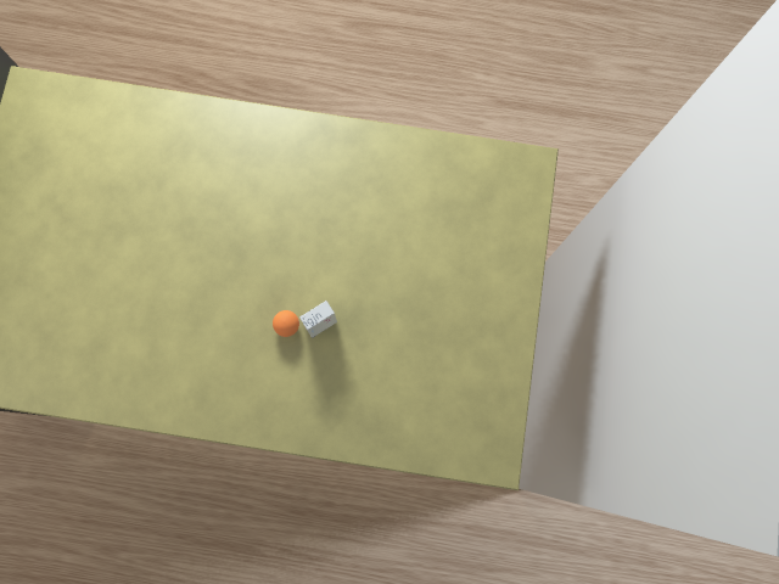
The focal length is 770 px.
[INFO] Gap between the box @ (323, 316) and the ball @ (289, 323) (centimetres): 0.6
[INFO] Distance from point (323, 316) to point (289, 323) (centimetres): 6.6
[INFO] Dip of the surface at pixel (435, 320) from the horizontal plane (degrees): 0
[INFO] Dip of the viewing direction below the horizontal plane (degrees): 78
